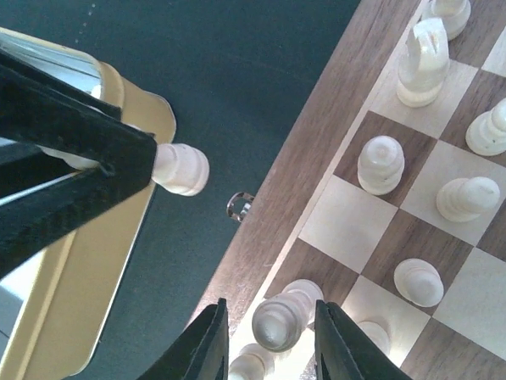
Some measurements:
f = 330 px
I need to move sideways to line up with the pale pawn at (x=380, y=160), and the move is 31 millimetres to the right.
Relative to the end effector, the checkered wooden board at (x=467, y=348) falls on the right.
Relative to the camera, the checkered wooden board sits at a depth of 119 millimetres.
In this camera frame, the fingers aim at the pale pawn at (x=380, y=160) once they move up.
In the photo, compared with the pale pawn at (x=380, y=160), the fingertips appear lower.
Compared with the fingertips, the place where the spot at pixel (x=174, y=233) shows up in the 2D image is higher.
